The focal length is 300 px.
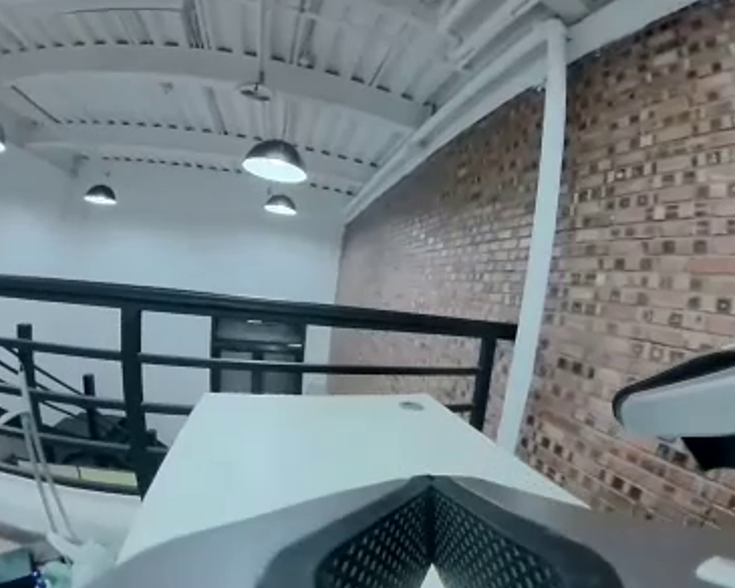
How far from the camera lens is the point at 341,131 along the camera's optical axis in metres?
3.785

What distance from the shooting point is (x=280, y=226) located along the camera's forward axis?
5.694 metres

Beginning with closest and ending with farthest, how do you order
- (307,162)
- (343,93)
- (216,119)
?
(343,93), (216,119), (307,162)

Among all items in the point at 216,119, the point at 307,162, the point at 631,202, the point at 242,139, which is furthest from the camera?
the point at 307,162

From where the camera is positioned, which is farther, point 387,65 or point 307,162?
point 307,162

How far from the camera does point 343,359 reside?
4980 millimetres

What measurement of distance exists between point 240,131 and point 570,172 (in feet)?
13.923

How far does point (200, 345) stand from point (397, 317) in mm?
5365

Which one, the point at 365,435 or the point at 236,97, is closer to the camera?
the point at 365,435

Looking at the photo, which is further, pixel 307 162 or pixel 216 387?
pixel 216 387

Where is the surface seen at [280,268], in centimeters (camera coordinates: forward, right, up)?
(575.0, -161.1, 47.6)

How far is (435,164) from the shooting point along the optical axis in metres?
2.612

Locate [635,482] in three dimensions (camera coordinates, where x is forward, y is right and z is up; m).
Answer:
(0.643, 0.868, -0.623)

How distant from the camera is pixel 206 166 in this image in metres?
5.140

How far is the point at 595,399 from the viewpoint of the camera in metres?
0.878

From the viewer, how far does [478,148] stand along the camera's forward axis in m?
1.965

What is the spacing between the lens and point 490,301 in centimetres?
162.1

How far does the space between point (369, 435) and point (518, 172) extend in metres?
1.590

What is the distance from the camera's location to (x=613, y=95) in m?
0.930

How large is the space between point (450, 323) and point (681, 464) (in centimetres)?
98.8

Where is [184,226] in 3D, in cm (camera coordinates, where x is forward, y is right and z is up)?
(516.5, -322.6, 121.0)

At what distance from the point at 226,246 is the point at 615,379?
5.831 meters

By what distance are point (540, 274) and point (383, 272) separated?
2.516 meters
